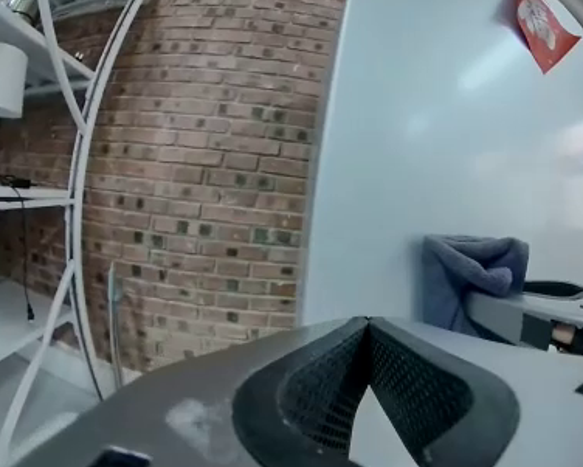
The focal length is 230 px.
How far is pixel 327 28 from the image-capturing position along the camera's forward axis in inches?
27.75

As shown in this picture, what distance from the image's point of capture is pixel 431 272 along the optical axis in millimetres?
158

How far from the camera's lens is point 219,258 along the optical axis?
82.9 cm

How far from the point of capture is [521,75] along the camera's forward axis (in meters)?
0.143

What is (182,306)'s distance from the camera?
856 mm

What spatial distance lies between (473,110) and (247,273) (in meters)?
0.788

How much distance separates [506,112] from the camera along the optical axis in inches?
5.96

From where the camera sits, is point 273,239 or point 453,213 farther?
point 273,239

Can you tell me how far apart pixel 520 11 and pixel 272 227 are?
806 mm

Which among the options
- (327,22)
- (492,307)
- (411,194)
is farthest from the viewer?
(327,22)

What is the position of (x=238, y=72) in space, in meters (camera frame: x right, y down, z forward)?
(-0.221, -0.559, 0.747)

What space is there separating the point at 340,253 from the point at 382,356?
3.51 inches

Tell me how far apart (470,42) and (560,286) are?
9.92 inches

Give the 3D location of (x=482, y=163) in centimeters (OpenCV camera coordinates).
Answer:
(17.2, -6.2, 16.0)

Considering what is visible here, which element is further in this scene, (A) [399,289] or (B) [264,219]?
(B) [264,219]

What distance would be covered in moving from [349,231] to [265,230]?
65.3 cm

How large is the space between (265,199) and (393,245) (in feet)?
2.165

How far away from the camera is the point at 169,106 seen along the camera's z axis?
773 mm

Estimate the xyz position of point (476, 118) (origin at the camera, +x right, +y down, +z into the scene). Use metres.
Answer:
(0.166, -0.106, 0.154)

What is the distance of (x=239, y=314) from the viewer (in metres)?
0.852

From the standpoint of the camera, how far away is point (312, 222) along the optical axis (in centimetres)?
17.2

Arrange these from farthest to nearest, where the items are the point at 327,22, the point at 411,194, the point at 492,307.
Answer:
the point at 327,22 → the point at 411,194 → the point at 492,307

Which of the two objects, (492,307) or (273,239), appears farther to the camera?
(273,239)
